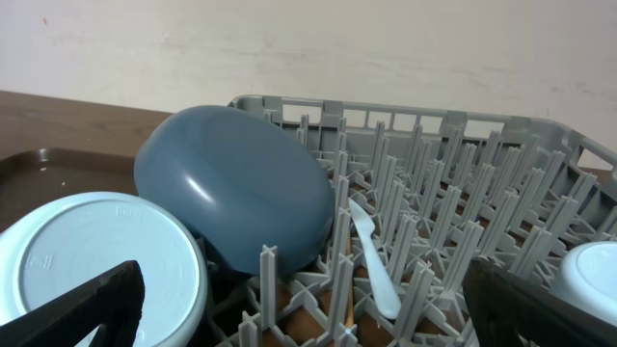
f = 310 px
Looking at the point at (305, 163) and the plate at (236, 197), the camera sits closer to the plate at (236, 197).
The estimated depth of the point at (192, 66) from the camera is 61.5 centimetres.
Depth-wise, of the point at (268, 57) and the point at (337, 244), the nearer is the point at (337, 244).
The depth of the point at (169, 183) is 24.6 centimetres.
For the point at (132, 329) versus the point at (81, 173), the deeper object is the point at (81, 173).
